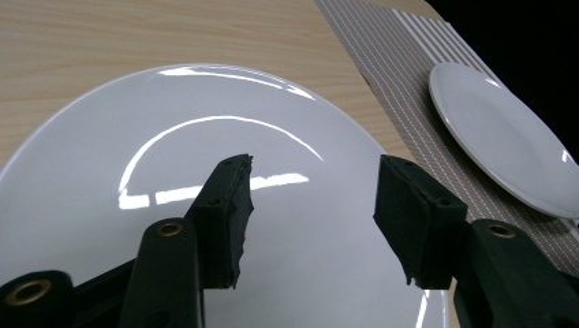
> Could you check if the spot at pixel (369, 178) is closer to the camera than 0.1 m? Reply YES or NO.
NO.
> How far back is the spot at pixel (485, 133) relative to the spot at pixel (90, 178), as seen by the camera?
Around 0.198 m deeper.
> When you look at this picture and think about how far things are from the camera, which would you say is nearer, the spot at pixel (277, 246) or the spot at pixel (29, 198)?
The closer one is the spot at pixel (29, 198).
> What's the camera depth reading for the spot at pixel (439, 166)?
Around 0.258 m.
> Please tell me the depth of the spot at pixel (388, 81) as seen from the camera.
0.304 m or so.
